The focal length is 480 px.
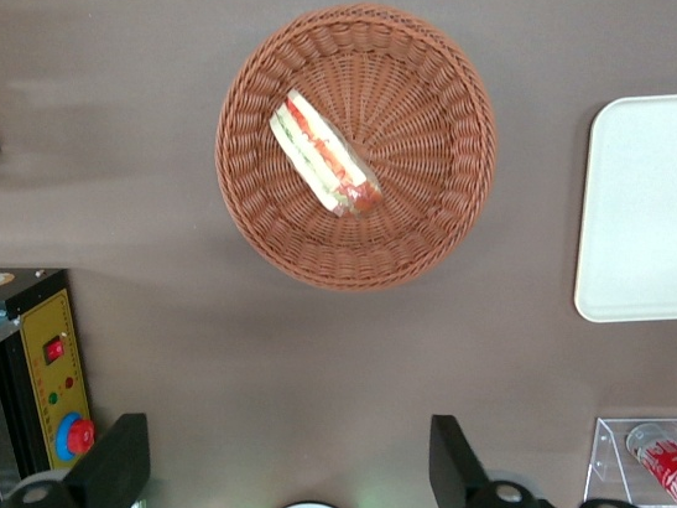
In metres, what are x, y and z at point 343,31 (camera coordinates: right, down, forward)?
(0.005, -0.223, 0.487)

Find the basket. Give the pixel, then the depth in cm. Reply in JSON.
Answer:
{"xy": [425, 212], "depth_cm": 56.3}

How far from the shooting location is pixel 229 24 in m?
0.53

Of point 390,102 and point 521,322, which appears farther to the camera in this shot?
point 521,322

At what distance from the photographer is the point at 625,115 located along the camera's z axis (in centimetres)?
54.3

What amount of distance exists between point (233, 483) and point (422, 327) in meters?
0.36

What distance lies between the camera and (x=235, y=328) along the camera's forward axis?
0.62 m

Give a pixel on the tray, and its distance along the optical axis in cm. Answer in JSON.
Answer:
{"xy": [654, 212], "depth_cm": 57.2}

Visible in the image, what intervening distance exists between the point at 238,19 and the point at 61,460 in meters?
0.56

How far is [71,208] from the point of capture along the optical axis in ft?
1.91

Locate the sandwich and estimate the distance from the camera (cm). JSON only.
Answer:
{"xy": [326, 156], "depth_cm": 46.1}

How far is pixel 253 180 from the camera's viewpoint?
549mm

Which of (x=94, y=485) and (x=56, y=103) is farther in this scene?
(x=56, y=103)

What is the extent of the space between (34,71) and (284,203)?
0.32 meters

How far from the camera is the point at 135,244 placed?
593mm

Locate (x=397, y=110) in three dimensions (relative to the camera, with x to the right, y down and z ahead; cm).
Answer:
(6.5, -15.6, 53.0)

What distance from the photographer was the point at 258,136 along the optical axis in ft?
1.78

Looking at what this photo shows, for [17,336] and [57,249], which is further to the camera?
[57,249]

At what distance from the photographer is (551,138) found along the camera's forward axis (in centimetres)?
55.3

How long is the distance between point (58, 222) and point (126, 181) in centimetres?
10.5
